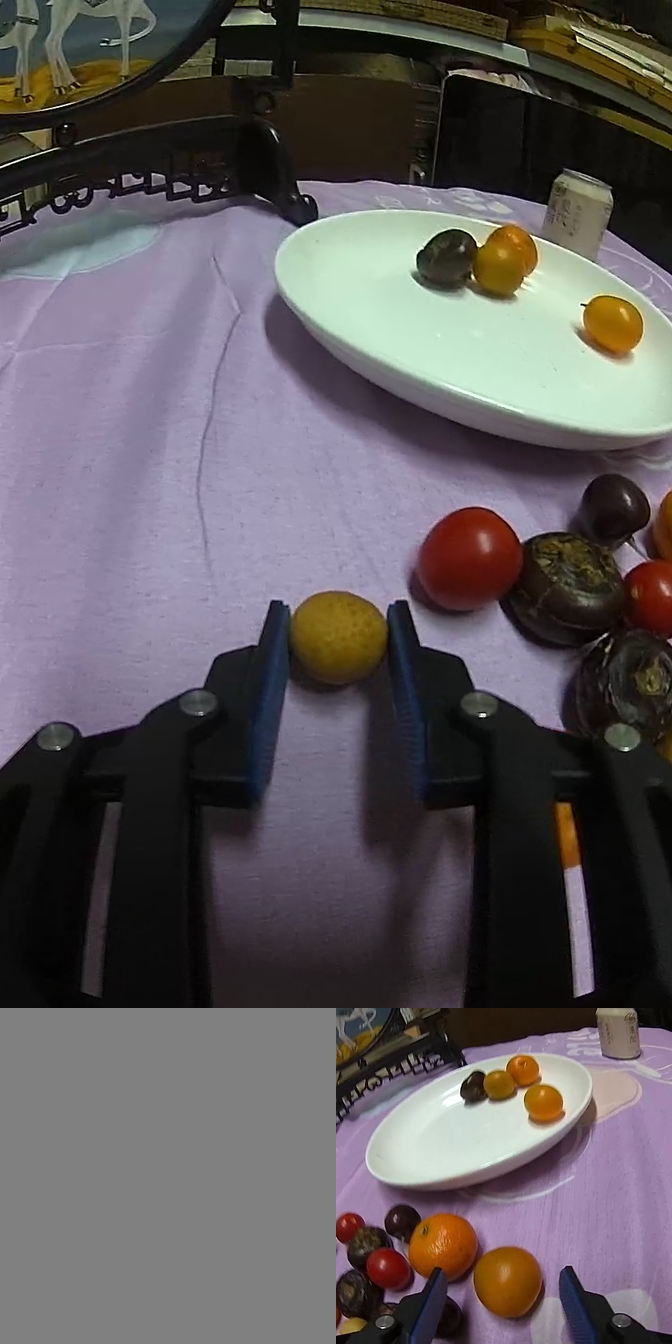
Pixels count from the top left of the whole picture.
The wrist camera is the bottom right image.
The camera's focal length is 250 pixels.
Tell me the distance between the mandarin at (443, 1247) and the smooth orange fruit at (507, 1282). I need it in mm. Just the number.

45

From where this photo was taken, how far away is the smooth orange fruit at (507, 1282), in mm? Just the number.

118

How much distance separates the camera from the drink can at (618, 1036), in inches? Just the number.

10.9

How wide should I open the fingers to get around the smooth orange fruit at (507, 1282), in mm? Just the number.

36

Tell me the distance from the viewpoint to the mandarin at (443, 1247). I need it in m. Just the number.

0.141

